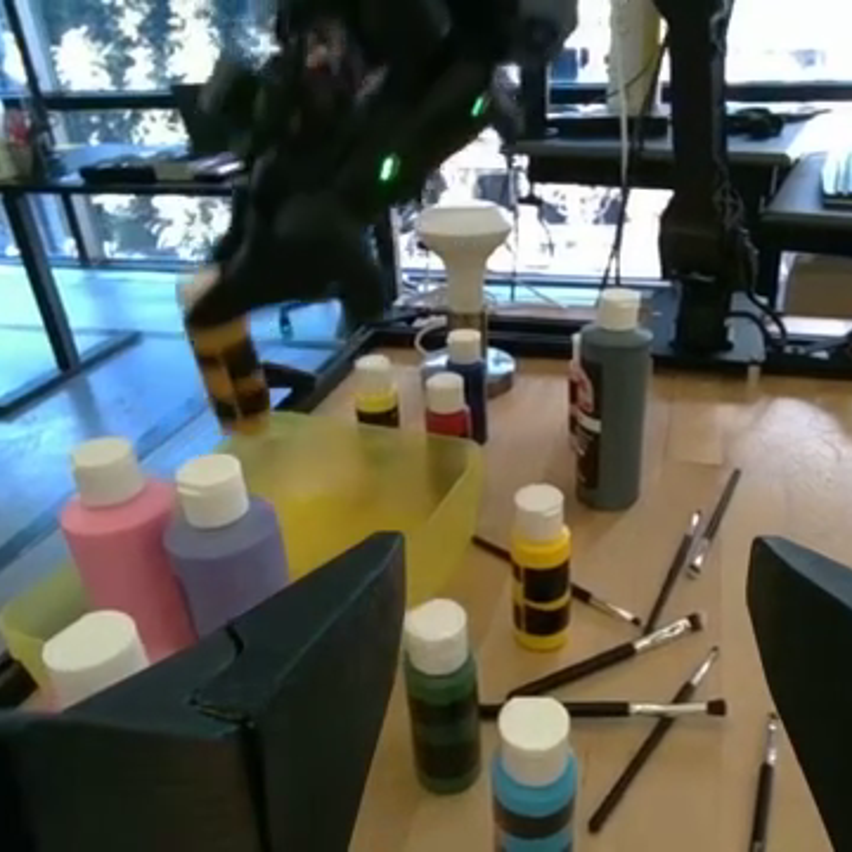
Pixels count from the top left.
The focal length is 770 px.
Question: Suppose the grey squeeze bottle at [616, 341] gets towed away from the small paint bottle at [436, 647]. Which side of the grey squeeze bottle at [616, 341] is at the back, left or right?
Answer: left

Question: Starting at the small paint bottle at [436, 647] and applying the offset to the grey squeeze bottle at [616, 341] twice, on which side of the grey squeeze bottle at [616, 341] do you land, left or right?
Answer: right

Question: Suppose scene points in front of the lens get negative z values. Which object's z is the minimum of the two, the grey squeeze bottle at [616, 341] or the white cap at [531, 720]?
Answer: the grey squeeze bottle

